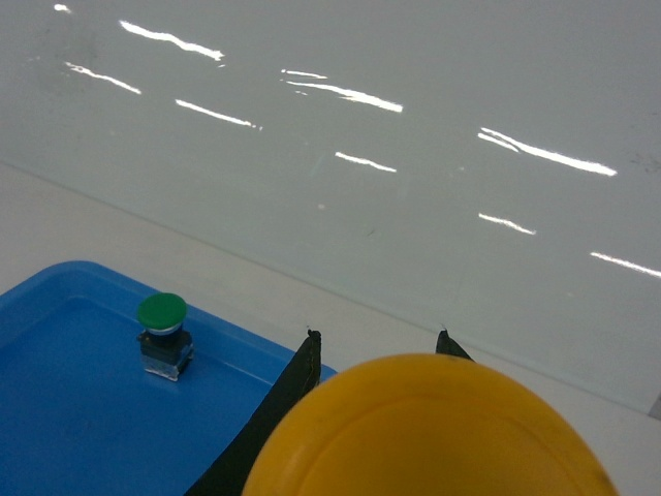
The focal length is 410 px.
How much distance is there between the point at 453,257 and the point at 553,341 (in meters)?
0.145

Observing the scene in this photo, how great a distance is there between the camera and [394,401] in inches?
2.65

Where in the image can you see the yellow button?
[429, 433]

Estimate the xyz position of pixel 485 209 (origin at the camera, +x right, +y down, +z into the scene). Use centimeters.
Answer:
(16.2, -5.3, 44.5)

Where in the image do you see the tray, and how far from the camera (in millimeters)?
(62,413), 324 millimeters

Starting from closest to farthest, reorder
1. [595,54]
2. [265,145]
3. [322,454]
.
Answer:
[322,454] → [595,54] → [265,145]

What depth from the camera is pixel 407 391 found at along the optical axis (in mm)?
69

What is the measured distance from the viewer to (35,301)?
382 millimetres

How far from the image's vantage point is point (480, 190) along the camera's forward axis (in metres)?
0.442

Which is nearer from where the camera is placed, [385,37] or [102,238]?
[385,37]

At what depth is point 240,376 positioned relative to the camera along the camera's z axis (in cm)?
37.5

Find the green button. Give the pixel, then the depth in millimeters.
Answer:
(164, 315), 324 millimeters

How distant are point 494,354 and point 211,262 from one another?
0.350m

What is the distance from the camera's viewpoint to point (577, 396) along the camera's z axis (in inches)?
17.30

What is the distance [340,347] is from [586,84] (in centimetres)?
35.8

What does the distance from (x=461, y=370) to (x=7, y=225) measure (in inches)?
23.19

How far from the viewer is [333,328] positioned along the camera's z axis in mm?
454

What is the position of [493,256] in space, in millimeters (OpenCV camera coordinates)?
(173, -1, 454)

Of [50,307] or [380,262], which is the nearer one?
[50,307]

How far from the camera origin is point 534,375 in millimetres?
449
